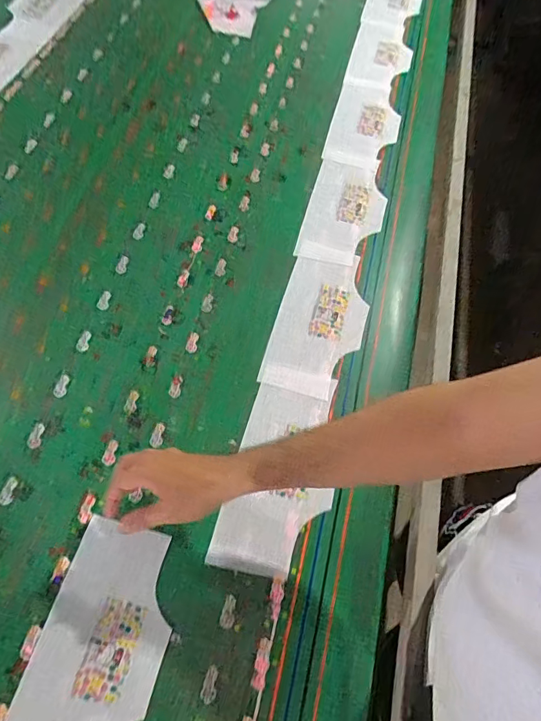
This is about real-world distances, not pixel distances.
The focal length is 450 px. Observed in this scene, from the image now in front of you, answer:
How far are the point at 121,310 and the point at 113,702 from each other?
522 mm

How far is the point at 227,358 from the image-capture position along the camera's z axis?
2.263 feet

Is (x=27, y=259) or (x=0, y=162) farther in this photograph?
(x=0, y=162)

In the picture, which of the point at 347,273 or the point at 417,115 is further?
the point at 417,115

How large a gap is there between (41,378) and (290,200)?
522 millimetres

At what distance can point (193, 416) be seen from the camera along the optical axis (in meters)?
0.637

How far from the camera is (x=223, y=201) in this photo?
86.1cm

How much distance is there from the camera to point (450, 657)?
1.214 feet

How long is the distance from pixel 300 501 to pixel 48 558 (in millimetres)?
311

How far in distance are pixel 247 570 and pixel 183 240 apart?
543mm

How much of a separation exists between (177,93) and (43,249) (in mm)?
481

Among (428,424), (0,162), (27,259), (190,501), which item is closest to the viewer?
(428,424)

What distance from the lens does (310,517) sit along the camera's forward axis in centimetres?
56.4

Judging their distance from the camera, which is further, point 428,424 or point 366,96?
point 366,96

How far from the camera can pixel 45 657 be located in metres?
0.476

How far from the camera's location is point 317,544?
547mm

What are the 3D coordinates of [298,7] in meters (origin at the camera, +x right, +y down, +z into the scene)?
(0.081, -0.917, 1.301)

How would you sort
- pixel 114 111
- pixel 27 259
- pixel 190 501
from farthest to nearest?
pixel 114 111 > pixel 27 259 > pixel 190 501

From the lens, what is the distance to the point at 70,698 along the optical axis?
456 millimetres

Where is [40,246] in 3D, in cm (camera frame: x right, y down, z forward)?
(-37.5, -18.1, 80.1)

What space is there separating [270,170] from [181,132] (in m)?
0.202

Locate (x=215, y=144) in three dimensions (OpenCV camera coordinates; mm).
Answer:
(-103, -413, 942)

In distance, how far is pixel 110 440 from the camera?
615 millimetres
